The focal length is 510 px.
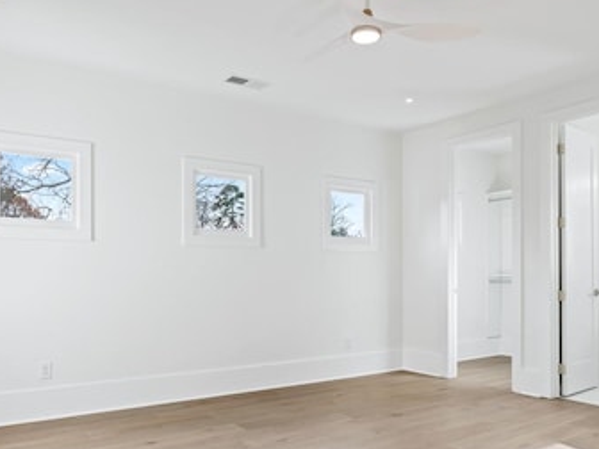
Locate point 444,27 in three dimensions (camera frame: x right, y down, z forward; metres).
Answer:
(0.76, -1.04, 2.93)

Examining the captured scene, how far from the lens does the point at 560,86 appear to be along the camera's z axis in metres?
4.97

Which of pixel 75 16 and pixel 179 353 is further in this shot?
pixel 179 353

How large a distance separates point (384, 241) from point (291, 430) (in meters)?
3.09

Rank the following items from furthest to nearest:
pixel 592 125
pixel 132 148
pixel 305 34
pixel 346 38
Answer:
pixel 592 125 → pixel 132 148 → pixel 305 34 → pixel 346 38

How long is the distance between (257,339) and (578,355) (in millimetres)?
3155

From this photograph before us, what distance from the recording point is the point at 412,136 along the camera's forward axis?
6.45m

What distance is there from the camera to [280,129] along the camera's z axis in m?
5.51

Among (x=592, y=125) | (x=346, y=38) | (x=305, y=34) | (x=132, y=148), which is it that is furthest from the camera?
(x=592, y=125)

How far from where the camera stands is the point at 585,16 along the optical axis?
3668 mm

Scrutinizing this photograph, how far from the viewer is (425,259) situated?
6168 millimetres

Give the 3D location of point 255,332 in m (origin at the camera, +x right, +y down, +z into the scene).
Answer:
(-0.46, 1.11, 5.12)

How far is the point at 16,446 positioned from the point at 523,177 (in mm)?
4937

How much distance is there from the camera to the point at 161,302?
4532 mm

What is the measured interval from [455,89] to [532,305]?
2.17 metres

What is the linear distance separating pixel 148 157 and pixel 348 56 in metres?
1.91

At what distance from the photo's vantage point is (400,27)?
9.74ft

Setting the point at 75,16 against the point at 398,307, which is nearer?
the point at 75,16

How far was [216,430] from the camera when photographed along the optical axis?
12.1ft

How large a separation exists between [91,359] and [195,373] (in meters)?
0.98

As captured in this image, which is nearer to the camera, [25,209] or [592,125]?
[25,209]

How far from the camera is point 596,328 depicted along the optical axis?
5.40 m

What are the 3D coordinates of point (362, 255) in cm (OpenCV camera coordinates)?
(72, 39, 608)
